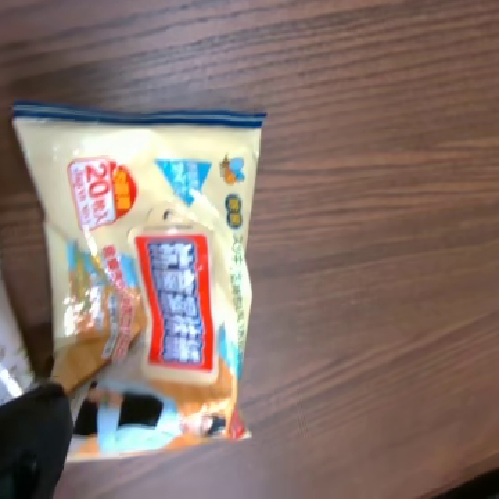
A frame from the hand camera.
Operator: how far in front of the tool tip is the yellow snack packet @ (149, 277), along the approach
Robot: about 159 mm
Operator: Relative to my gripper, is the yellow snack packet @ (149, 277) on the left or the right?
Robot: left
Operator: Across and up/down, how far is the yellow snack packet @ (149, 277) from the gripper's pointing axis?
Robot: left 87 mm / down 58 mm
